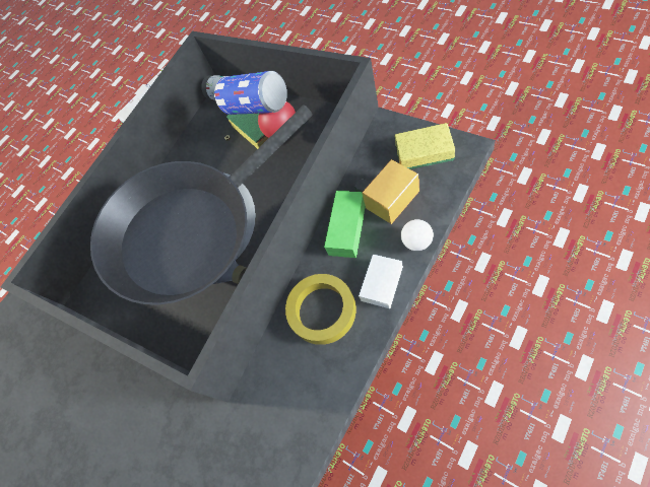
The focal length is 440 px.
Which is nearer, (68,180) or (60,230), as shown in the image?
(60,230)

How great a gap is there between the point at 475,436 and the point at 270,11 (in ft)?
6.606

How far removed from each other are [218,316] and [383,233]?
1.007 feet

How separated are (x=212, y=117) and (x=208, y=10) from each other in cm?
163.2

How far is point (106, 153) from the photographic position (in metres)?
0.800

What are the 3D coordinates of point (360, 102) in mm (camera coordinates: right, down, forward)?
(62, -248, 777)

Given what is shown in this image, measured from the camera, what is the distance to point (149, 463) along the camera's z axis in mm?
656

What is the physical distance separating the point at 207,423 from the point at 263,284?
0.741ft

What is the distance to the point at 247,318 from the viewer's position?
644 millimetres

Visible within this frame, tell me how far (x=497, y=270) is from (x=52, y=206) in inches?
69.91

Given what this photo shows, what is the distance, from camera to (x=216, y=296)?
0.753 m

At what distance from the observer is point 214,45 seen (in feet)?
2.934

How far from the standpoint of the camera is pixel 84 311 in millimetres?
799

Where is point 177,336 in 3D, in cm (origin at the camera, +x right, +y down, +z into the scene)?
(-24.6, 15.5, 73.6)

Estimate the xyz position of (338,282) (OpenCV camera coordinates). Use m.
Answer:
(0.021, 0.061, 0.692)

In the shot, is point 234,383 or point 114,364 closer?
point 234,383

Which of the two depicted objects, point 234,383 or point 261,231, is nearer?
point 234,383

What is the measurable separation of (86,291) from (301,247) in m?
0.417

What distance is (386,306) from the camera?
67.7 centimetres

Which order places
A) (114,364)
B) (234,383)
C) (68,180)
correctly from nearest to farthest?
(234,383)
(114,364)
(68,180)

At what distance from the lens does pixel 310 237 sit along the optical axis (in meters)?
0.760

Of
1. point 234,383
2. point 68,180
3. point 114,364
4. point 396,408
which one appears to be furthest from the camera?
point 68,180

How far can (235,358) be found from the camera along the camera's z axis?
25.51 inches
